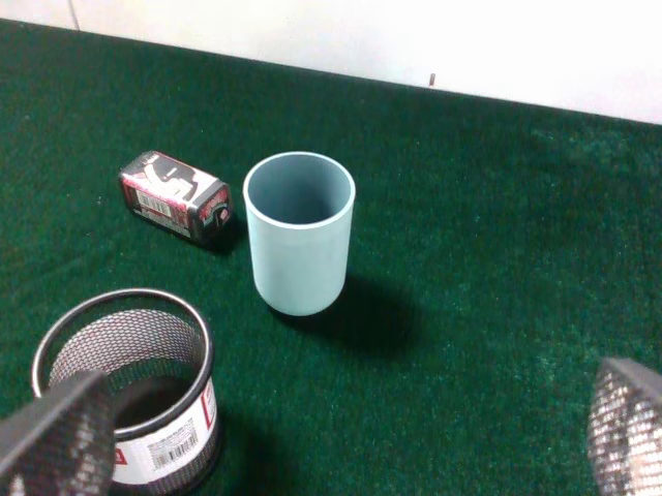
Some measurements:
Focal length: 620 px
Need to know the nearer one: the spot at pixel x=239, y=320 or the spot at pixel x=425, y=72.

Going with the spot at pixel x=239, y=320.

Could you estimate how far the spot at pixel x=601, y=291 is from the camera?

Approximately 0.483 meters.

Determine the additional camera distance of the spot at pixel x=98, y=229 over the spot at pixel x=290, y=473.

The spot at pixel x=98, y=229 sits 0.131 meters further back.

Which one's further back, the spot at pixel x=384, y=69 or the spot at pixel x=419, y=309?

That's the spot at pixel x=384, y=69.

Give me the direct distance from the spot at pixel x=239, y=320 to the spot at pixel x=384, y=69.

About 0.341 meters.

